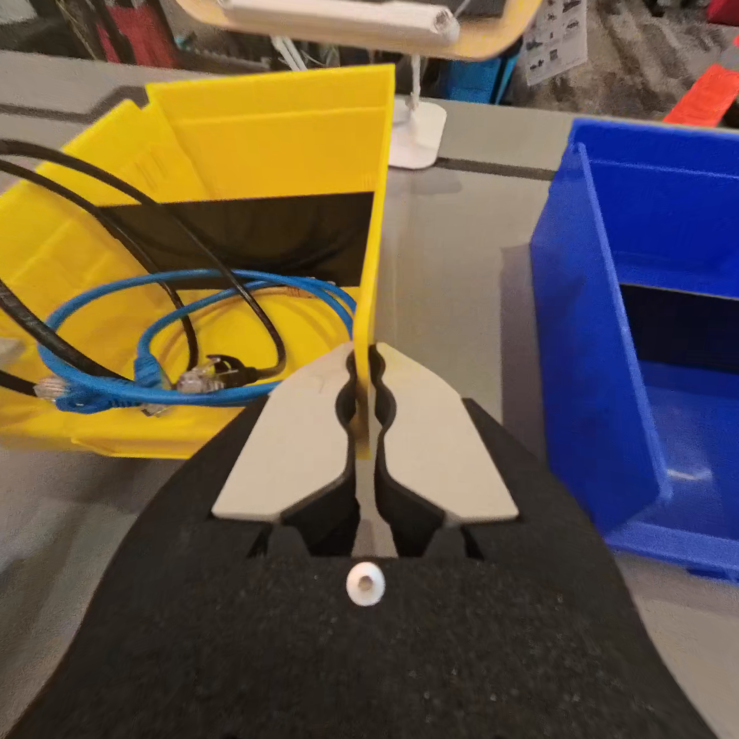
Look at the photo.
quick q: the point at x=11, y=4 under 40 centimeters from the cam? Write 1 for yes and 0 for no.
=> 0
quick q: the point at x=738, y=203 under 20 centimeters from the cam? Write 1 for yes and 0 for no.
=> 0
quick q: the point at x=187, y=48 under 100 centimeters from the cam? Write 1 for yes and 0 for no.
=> 0
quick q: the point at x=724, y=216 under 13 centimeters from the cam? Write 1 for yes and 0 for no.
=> 0
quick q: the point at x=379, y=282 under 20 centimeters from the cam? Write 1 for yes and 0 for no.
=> 0
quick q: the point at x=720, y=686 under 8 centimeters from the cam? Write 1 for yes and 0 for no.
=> 0
